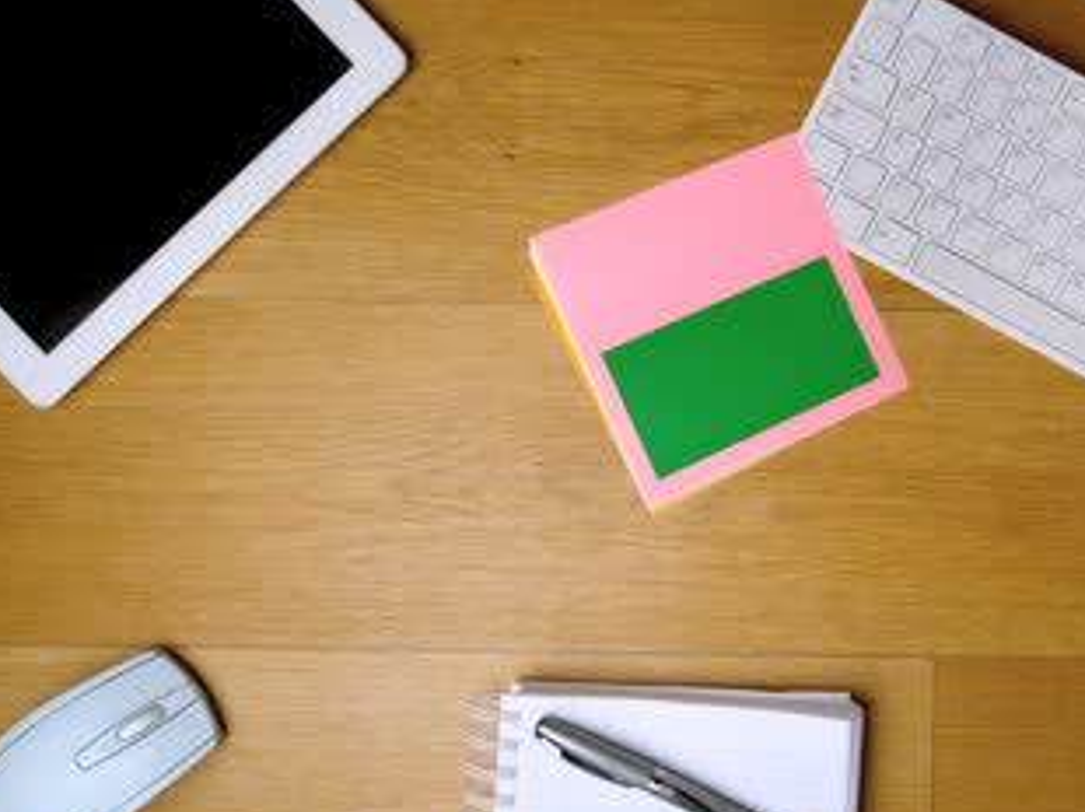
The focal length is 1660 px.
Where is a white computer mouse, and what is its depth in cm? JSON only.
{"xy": [89, 761], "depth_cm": 65.1}
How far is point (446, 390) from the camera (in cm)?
68.4
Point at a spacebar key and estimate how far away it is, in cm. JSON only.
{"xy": [1030, 316], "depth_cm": 67.3}
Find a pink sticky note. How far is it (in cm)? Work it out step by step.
Pixel: (694, 288)
Opposite edges: (589, 383), (820, 197)
Size in the image = sqrt((820 - 589)^2 + (383 - 197)^2) = 297 px
Real size ≈ 12.1 cm
Distance = focal length * real size / size in the image = 1660 * 12.1 / 297 = 67.6 cm
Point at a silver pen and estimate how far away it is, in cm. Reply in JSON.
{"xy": [670, 789], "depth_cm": 65.9}
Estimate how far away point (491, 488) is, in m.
0.682
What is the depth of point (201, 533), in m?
0.680
